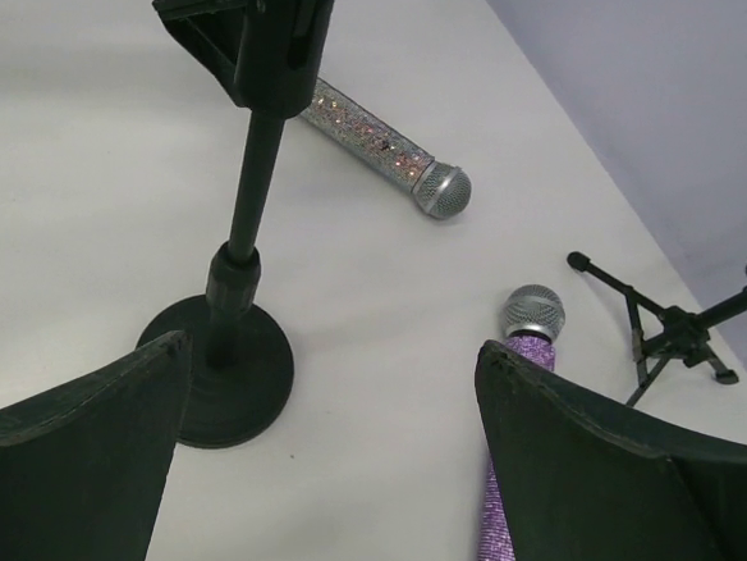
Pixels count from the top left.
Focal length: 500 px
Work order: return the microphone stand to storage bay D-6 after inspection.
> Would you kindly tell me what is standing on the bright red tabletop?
The tabletop is white, not red; black stands are on it.
> Would the gripper have to move left or right to meet the purple microphone at column 498, row 544?
Easy: right.
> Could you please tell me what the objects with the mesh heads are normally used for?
Amplifying or recording sound
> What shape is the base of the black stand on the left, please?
Round, like a disc
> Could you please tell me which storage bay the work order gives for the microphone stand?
The work order gives storage bay D-6.
> Give the depth of the purple microphone at column 498, row 544 relative to the camera.
31.8 centimeters from the camera.
